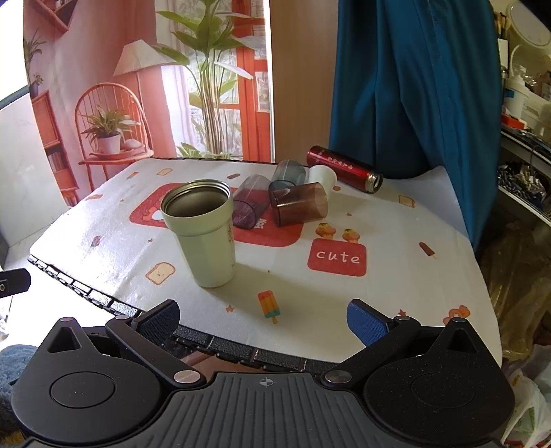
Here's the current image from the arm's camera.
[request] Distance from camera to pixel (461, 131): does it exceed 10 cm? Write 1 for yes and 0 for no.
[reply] 1
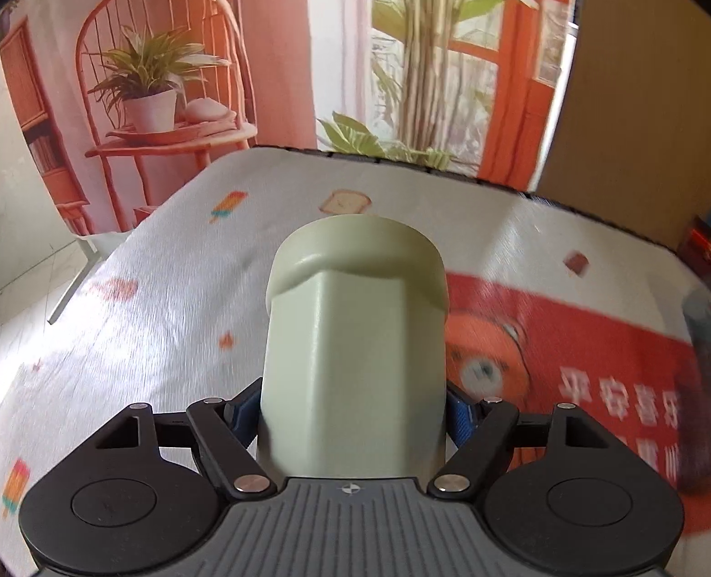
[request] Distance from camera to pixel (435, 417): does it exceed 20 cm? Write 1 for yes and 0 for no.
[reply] 0
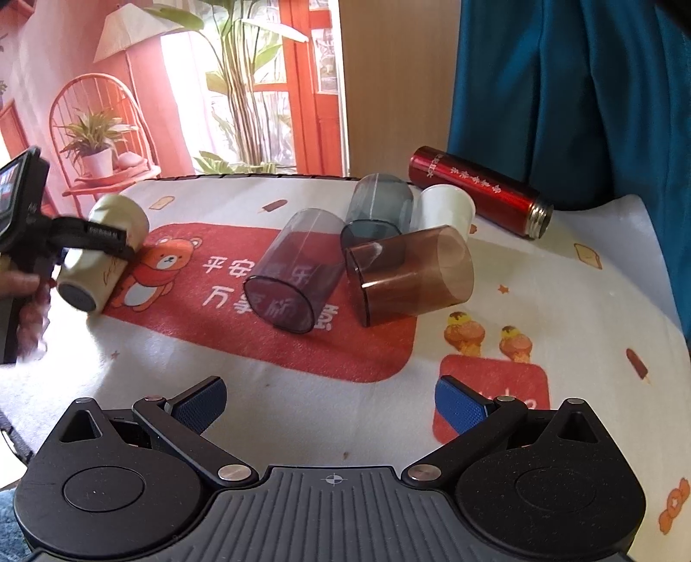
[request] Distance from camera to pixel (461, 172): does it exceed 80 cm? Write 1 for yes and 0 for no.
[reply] 0
